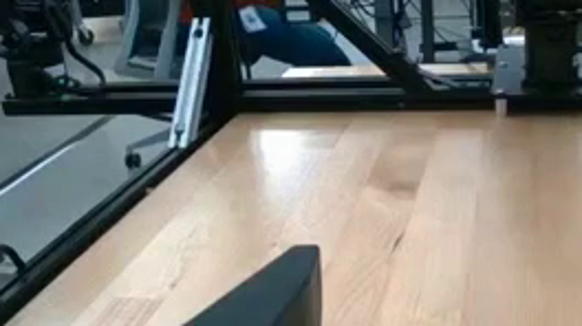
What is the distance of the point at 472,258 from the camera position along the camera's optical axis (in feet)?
1.59

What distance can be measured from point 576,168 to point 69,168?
2943mm

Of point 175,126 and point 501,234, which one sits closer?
point 501,234

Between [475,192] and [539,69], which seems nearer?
[475,192]

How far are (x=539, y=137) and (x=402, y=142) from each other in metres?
0.14

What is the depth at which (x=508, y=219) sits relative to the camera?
0.53 m

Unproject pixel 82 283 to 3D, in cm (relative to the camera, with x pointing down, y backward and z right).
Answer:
(8.3, -52.5, -14.1)

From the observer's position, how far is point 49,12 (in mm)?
856

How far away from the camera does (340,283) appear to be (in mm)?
476

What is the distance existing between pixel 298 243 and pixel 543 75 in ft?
1.21

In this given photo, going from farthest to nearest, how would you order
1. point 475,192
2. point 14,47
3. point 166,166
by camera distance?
point 14,47 > point 166,166 > point 475,192

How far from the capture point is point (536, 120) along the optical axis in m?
0.74

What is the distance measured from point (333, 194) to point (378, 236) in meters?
0.10

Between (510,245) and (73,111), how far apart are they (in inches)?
25.02

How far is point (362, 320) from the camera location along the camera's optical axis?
1.418 feet

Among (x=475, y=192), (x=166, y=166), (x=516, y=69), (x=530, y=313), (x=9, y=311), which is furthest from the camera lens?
(x=516, y=69)

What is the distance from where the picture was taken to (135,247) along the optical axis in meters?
0.57

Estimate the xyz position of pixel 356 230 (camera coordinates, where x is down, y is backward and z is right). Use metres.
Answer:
(0.051, -0.548, 0.051)

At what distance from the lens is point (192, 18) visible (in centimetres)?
85.3

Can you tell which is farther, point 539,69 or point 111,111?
point 111,111

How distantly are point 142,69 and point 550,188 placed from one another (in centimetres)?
64.5

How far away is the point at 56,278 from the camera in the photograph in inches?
21.17

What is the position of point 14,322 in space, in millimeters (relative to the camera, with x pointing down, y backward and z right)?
(101, -485, -172)
